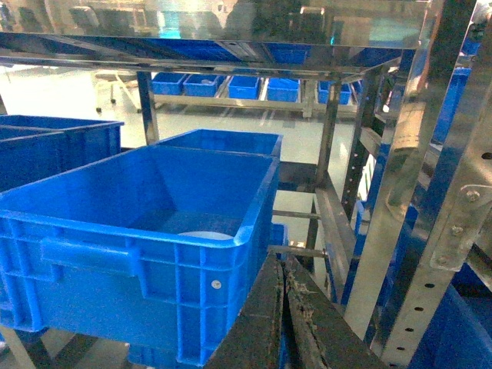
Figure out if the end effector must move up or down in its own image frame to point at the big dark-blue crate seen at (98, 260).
down

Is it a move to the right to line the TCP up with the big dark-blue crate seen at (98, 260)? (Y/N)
N

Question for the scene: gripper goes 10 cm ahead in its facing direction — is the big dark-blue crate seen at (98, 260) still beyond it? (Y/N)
Y

